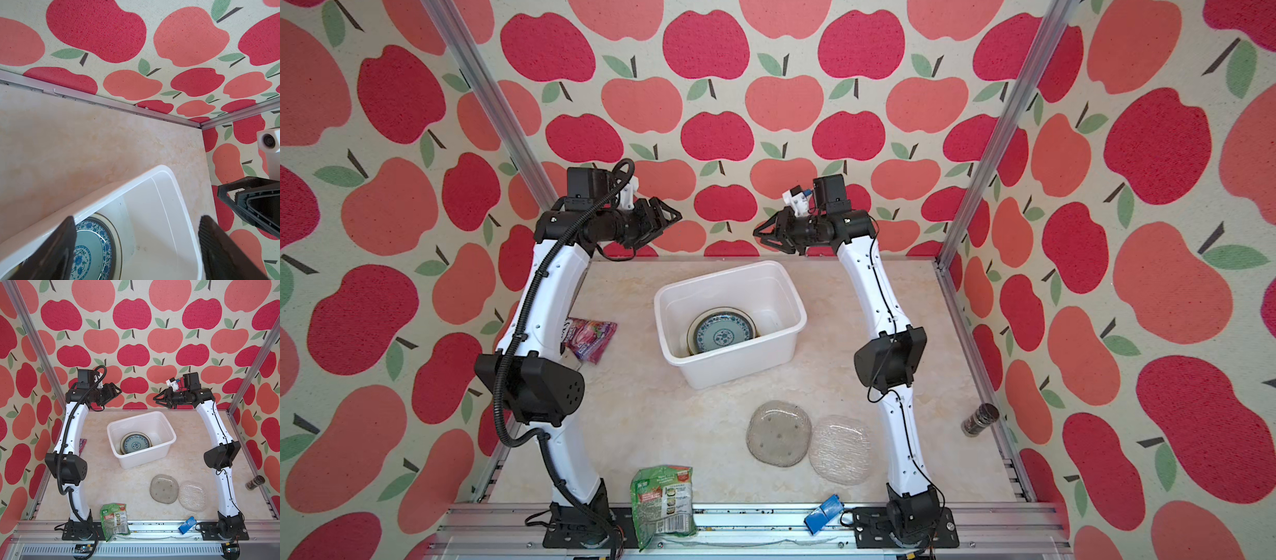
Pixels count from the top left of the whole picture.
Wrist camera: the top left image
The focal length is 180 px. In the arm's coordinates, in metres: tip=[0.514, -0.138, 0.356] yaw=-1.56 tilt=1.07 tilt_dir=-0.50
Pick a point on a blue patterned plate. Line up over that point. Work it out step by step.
Blue patterned plate: at (92, 250)
Where the gripper would land: (18, 210)
Gap right in the image: about 0.130 m
Gap up in the image: about -0.069 m
Image right, in the arm's axes = (cos(yaw), sin(yaw)) = (cos(-1.56), sin(-1.56)) = (0.011, -1.000)
Image up, in the arm's axes = (-sin(yaw), cos(yaw)) = (1.000, 0.011)
Move = gap right * image right + gap up * image up = 0.130 * (0.011, -1.000) + (-0.069) * (1.000, 0.011) = (-0.068, -0.131) m
New position = tip + move = (0.514, -0.138) + (-0.068, -0.131) = (0.446, -0.269) m
Length of the move = sqrt((-0.068)^2 + (-0.131)^2) = 0.148 m
Lined up to begin with (within 0.02 m)? 0.148 >= 0.02, so no
